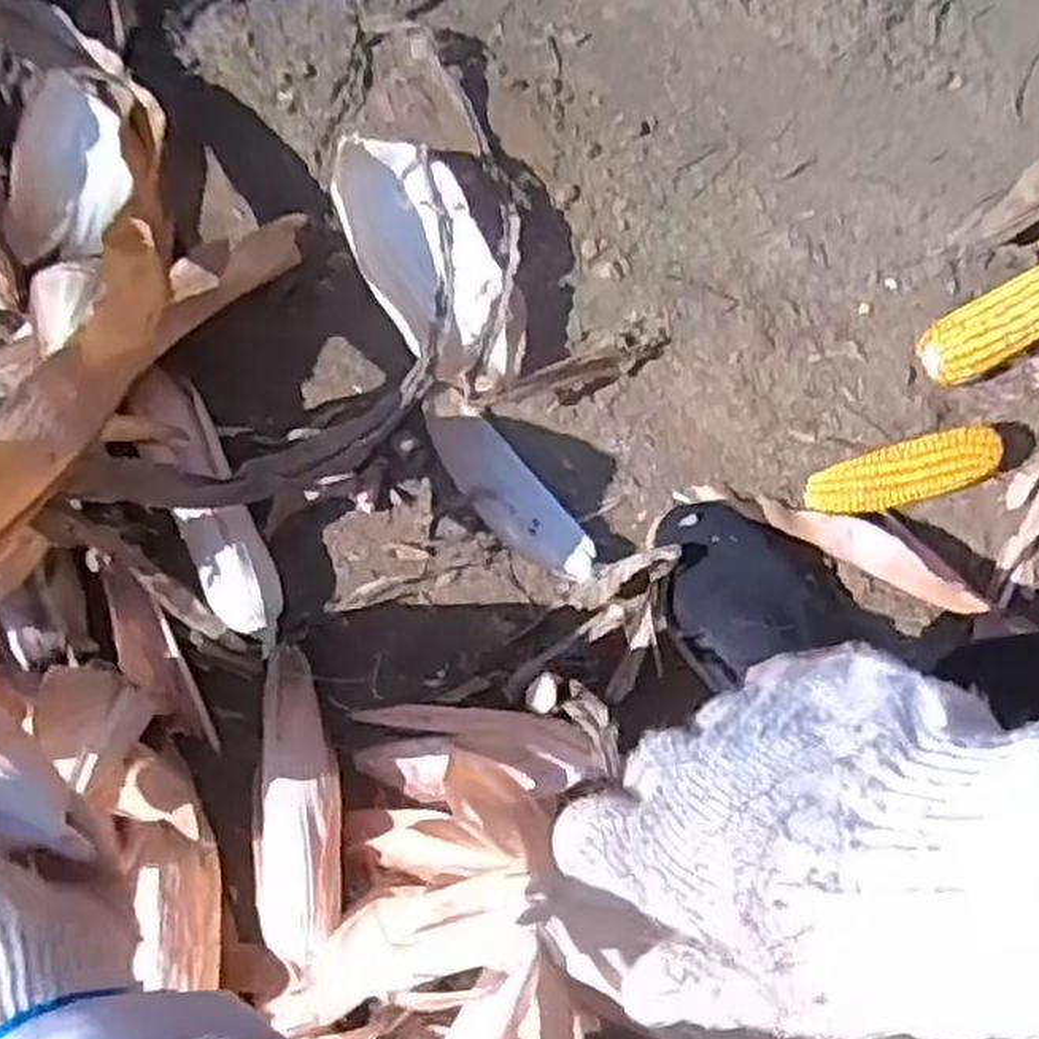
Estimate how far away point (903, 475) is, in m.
0.695
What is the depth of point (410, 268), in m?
0.712
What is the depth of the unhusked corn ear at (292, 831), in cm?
72.5
